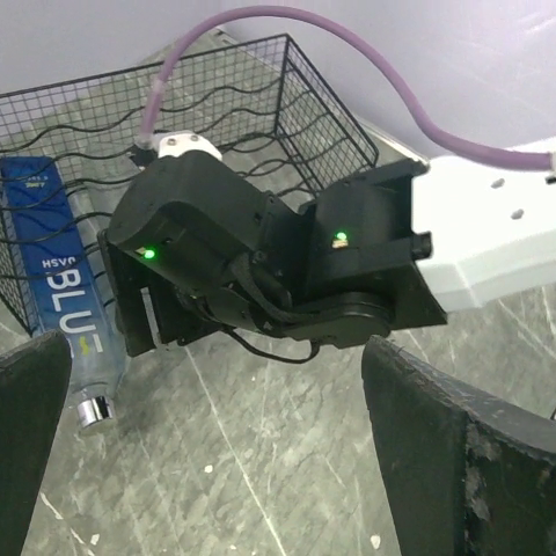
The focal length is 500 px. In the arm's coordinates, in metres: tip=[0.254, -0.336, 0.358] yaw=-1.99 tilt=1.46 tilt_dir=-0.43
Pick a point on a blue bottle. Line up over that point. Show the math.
Blue bottle: pixel (67, 295)
Spot straight below the gripper: (195, 514)
Offset right in the picture ≈ -0.126 m
Offset up in the picture ≈ 0.168 m
Picture right, in the arm's axes = (cos(yaw), sin(yaw)) = (cos(-1.99), sin(-1.99)) = (-0.407, -0.913)
Picture up, in the arm's axes = (-sin(yaw), cos(yaw)) = (0.913, -0.407)
Move = offset right · picture right + offset up · picture up = -0.126 · (-0.407, -0.913) + 0.168 · (0.913, -0.407) = (0.205, 0.047) m
Goal = tip + move = (0.254, -0.336) + (0.205, 0.047) = (0.459, -0.289) m
Distance to move = √(0.205² + 0.047²) = 0.210 m
Lined up already (within 0.02 m)? 0.210 ≥ 0.02, so no
